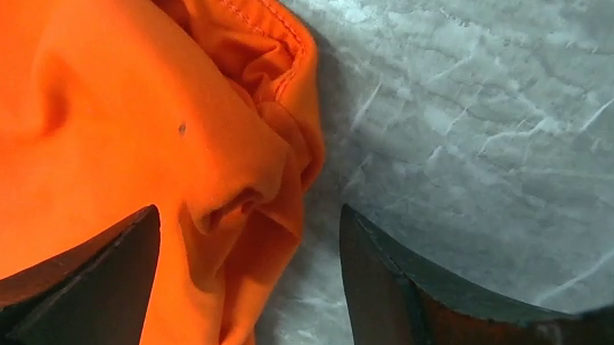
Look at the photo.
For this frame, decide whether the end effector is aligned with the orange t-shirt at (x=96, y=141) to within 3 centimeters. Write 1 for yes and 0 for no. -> 0
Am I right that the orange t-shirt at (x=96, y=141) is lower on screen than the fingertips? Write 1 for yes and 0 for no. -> 0
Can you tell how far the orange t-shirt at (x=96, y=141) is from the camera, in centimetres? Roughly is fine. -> approx. 17 centimeters
